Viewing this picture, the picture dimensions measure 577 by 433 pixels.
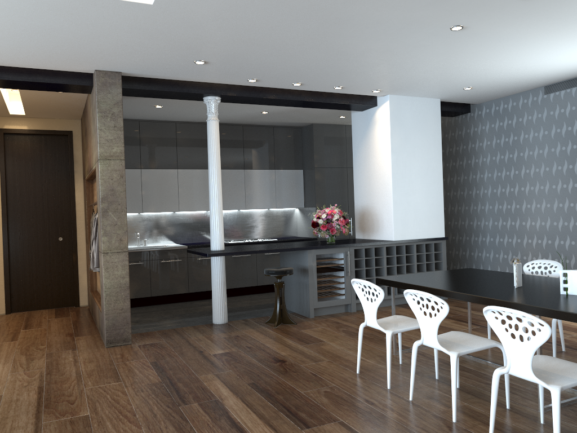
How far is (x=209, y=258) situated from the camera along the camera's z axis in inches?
322

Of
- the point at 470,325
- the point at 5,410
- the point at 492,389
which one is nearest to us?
the point at 492,389

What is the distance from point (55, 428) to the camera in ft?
11.0

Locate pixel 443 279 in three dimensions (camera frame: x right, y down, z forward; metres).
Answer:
(1.41, 0.57, 4.55)

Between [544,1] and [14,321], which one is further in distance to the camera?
[14,321]

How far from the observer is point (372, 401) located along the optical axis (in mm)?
3618

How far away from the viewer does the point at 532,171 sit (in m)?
7.08

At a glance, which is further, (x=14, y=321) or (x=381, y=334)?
(x=14, y=321)

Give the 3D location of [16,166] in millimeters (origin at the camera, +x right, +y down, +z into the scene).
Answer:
(-4192, -778, 7704)

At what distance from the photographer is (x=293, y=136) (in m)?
9.37

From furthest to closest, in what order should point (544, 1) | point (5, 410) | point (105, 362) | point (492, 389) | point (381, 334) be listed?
point (381, 334) → point (105, 362) → point (544, 1) → point (5, 410) → point (492, 389)

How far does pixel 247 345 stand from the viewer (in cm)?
529

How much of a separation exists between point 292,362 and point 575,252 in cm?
426

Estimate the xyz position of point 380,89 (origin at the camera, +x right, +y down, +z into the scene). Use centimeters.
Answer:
(123, -171, 671)

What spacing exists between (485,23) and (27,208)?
688cm

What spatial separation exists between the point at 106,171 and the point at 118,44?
141cm

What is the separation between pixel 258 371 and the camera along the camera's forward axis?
4.41 metres

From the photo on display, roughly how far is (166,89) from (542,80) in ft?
15.9

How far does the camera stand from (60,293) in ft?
26.1

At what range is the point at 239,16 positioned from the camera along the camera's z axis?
4.06 meters

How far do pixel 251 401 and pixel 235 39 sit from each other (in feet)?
10.3

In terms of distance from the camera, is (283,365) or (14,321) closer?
(283,365)

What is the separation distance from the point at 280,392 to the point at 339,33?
3.14 metres
